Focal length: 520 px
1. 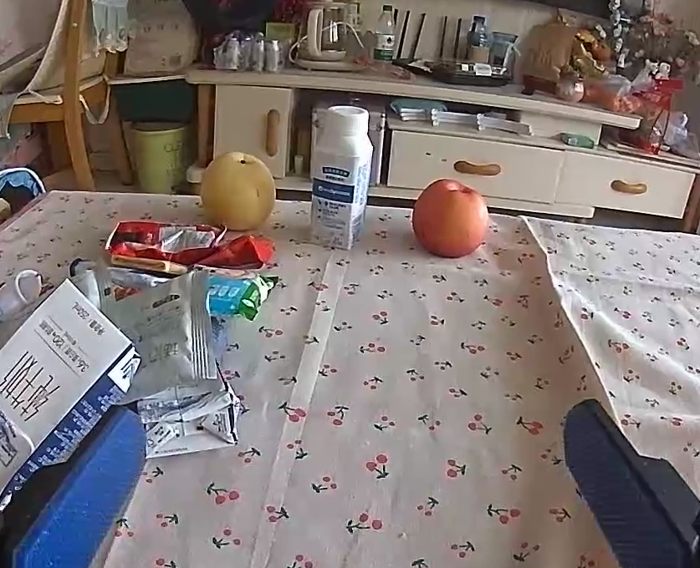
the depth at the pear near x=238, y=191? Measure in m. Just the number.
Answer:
0.501
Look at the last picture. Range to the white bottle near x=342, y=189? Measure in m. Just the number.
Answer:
0.480
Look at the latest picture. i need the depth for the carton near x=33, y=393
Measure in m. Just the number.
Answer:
0.224
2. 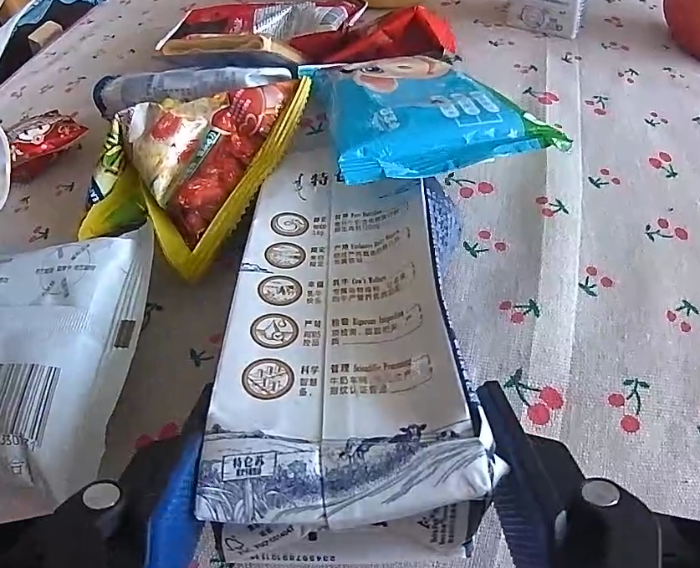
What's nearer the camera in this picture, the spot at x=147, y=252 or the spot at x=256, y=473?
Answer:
spot at x=256, y=473
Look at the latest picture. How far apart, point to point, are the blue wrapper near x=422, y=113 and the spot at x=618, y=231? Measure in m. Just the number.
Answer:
0.082
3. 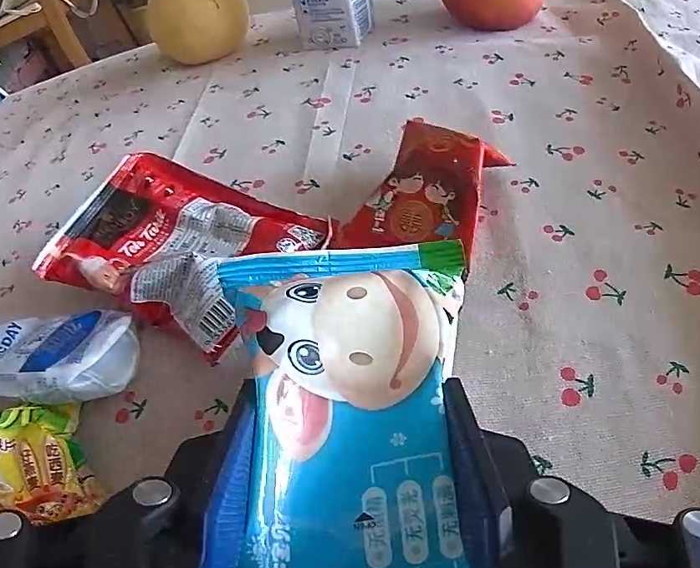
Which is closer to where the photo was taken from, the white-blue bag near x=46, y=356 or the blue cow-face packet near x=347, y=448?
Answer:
blue cow-face packet
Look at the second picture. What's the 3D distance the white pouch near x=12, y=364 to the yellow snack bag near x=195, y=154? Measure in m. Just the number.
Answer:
0.094
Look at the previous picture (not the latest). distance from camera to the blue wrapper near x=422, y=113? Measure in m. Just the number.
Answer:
0.154
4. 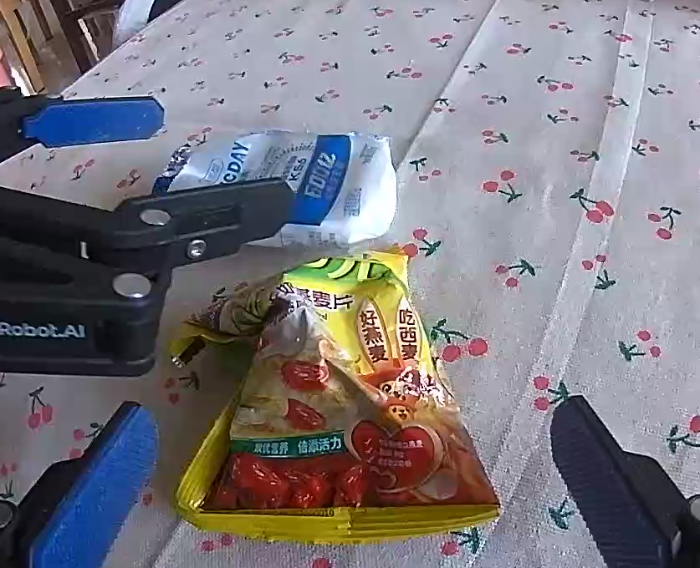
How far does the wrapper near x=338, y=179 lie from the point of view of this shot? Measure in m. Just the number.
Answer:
0.178
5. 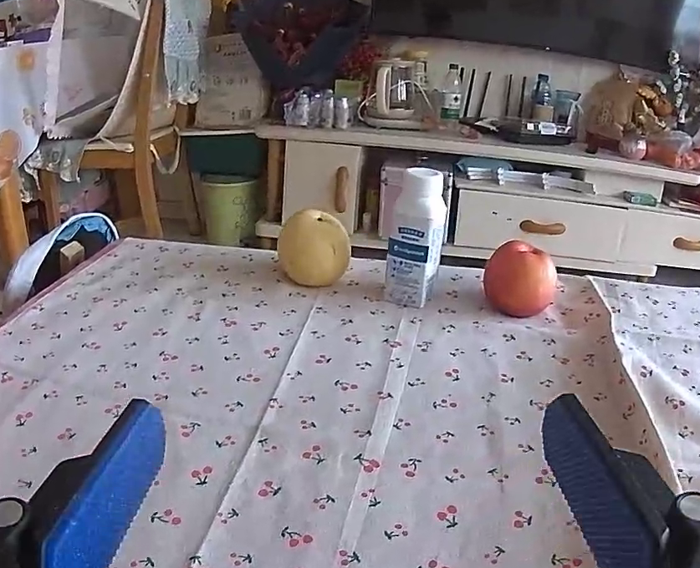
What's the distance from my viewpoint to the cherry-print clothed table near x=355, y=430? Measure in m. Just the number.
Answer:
0.353
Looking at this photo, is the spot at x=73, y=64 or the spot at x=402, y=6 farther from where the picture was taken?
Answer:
spot at x=402, y=6
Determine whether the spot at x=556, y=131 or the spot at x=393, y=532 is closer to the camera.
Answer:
spot at x=393, y=532
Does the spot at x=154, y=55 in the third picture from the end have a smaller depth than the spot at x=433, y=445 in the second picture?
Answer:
no
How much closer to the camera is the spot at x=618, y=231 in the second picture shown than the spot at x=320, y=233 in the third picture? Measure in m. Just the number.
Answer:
0.035
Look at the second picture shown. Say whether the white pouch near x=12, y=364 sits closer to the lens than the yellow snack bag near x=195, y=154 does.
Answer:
yes
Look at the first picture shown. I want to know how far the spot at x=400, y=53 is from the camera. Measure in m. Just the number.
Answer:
1.669
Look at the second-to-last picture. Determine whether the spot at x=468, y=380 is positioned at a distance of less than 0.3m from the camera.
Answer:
yes
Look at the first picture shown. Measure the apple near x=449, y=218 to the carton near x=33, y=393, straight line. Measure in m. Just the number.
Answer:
0.388
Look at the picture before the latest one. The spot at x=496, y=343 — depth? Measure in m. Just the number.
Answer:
0.149
